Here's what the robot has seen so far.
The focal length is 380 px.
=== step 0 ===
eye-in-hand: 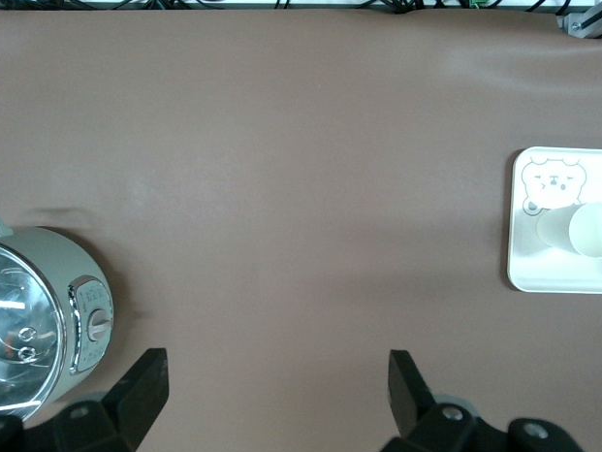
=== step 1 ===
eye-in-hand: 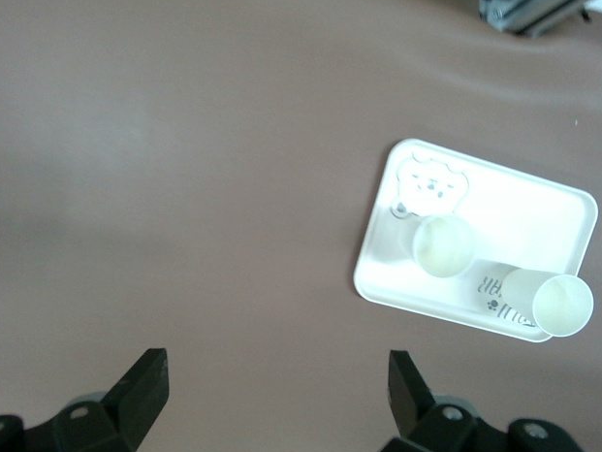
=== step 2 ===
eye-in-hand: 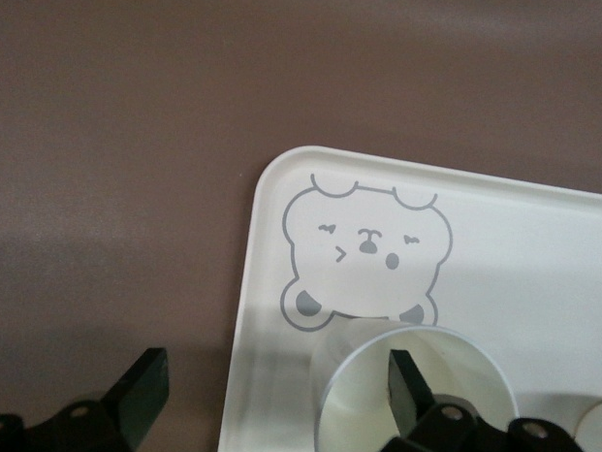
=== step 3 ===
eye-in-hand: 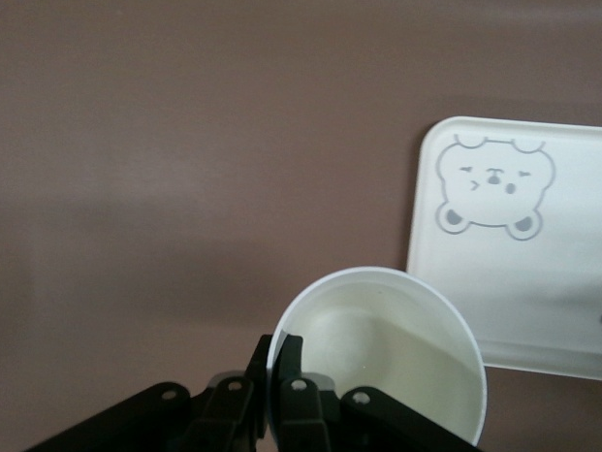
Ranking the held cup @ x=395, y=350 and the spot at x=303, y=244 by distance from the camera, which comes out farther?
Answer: The spot at x=303, y=244
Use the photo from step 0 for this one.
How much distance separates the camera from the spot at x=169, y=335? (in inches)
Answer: 22.3 inches
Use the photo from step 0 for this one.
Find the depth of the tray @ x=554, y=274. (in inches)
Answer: 22.8 inches
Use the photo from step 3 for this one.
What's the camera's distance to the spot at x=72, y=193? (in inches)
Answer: 14.9 inches
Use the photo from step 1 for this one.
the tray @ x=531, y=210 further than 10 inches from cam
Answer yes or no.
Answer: Yes
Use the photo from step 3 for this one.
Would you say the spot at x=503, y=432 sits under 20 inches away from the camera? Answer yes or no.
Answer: Yes
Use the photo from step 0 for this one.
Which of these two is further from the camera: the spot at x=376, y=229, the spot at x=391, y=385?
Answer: The spot at x=376, y=229
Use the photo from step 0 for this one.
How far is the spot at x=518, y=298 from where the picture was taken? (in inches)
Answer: 22.8 inches
